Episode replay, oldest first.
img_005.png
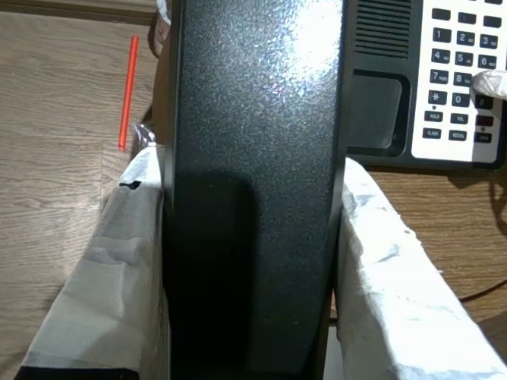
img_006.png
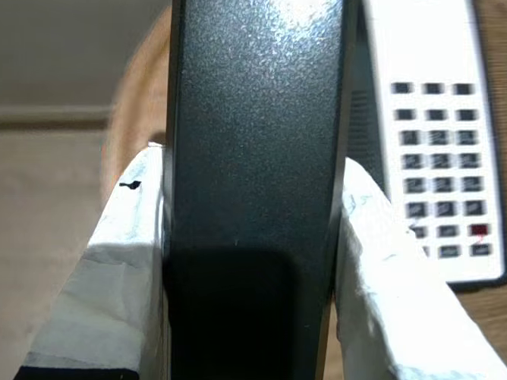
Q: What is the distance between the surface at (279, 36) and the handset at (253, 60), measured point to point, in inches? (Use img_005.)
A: 0.3 in
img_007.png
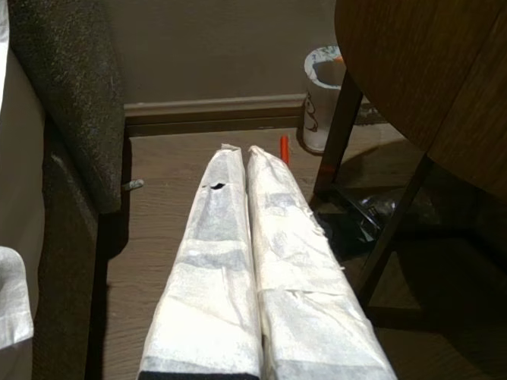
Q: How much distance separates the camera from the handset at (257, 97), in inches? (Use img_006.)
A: 3.8 in
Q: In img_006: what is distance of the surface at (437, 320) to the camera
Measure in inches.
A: 3.3 in
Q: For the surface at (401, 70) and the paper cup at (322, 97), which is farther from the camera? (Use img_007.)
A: the paper cup at (322, 97)
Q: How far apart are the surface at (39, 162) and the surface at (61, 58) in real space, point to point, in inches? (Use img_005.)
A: 8.1 in
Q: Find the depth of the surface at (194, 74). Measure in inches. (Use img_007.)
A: 33.7 in
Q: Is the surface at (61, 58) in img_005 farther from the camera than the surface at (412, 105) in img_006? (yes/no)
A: yes
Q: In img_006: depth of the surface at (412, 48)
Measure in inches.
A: 12.9 in
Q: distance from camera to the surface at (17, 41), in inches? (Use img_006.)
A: 25.1 in
